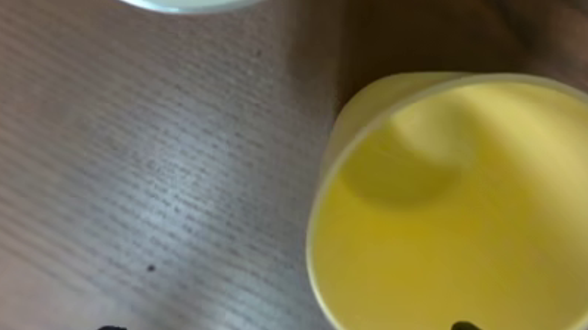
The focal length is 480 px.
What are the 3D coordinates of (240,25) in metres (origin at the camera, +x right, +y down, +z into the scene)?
(-0.020, -0.051, 0.178)

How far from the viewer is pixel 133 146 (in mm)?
191

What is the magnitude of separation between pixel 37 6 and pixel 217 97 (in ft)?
0.245

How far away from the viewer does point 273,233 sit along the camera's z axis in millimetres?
202

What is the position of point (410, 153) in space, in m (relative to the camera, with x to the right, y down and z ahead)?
(0.045, -0.004, 0.187)

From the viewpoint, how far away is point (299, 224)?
0.201 m

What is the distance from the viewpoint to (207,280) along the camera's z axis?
21.0cm

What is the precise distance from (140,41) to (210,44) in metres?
0.026

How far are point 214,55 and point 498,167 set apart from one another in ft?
0.361

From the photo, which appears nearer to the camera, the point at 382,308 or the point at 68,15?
the point at 382,308

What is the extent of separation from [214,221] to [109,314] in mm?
70

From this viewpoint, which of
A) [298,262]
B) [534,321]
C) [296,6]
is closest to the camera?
[534,321]

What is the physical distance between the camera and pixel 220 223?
201 millimetres

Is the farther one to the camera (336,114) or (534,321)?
(336,114)

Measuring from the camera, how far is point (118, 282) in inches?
8.28

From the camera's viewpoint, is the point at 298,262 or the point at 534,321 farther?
the point at 298,262

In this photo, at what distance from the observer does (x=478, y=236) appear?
159 millimetres

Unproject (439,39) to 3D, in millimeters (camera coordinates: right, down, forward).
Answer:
(53, -46, 179)

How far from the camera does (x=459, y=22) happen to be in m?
0.177

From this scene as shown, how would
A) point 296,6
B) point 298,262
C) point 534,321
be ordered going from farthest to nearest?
point 298,262
point 296,6
point 534,321

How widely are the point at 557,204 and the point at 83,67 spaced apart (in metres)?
0.169

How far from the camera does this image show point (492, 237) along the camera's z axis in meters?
0.153

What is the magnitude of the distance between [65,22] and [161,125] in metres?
0.052
